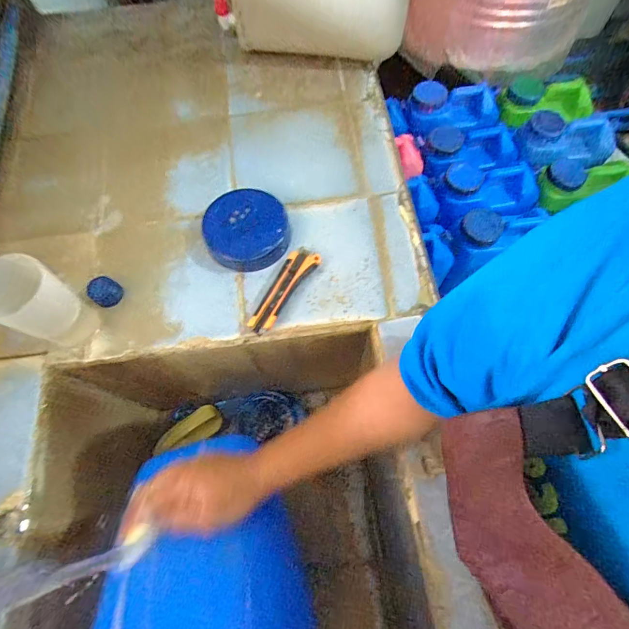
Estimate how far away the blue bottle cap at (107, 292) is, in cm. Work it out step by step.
Edges: (85, 292), (124, 292)
Actual size across the line of sight ≈ 5.0 cm
Apparent size = 124 − 85 = 39 px
Focal length ≈ 350 px
Depth = focal length × actual size / apparent size = 350 × 5.0 / 39 = 44.9 cm
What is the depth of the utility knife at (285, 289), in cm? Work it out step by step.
Edges: (311, 251), (250, 329)
Actual size across the line of sight ≈ 12.7 cm
Apparent size = √((311 − 250)² + (329 − 251)²) = 99 px
Depth = focal length × actual size / apparent size = 350 × 12.7 / 99 = 44.9 cm
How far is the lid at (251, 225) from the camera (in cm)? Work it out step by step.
Edges: (201, 230), (290, 230)
Actual size across the line of sight ≈ 12.1 cm
Apparent size = 290 − 201 = 89 px
Depth = focal length × actual size / apparent size = 350 × 12.1 / 89 = 47.6 cm
